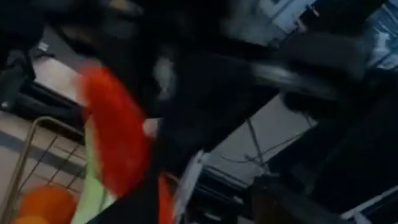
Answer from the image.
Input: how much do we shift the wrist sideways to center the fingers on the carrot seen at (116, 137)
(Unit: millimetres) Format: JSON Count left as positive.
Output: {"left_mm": 43}
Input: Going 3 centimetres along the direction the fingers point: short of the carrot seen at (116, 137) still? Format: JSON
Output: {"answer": true}
